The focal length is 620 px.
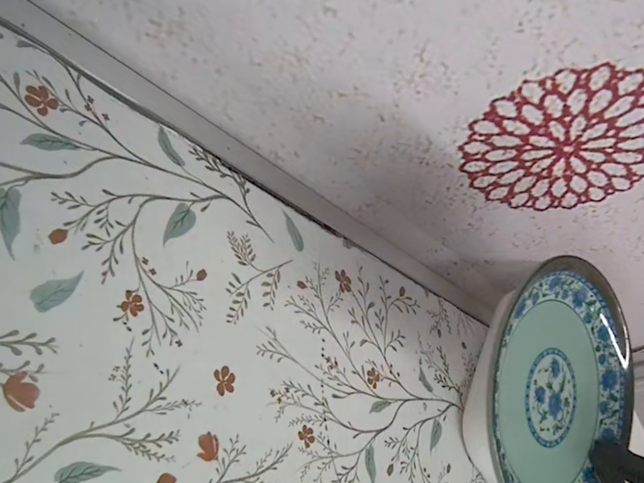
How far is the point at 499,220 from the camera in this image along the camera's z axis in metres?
0.580

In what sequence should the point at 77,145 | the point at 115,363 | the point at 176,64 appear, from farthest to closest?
the point at 176,64
the point at 77,145
the point at 115,363

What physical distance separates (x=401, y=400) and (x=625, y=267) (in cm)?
31.1

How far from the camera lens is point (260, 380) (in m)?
0.401

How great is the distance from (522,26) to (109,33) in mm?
256

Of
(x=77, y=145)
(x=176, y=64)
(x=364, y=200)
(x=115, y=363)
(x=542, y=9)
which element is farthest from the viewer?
(x=364, y=200)

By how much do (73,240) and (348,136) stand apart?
0.225m

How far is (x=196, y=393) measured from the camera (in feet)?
1.195

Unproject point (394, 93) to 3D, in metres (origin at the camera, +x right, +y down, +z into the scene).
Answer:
(0.053, -0.096, 0.453)

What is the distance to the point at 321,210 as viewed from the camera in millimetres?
527

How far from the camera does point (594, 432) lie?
36.5 cm

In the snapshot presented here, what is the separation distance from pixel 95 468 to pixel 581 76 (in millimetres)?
378

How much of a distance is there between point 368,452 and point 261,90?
25.7cm

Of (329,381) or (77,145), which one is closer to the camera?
(77,145)

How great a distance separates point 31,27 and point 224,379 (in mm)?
214

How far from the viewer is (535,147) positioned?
492 millimetres

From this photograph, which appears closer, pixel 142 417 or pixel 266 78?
pixel 142 417

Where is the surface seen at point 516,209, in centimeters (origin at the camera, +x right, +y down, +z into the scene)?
(18.0, -2.6, 56.4)

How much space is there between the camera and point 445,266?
640 millimetres

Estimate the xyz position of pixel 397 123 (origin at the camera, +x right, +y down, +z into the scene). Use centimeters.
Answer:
(5.8, -8.1, 47.6)

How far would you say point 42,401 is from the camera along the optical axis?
0.994 feet

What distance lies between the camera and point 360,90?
0.452 m
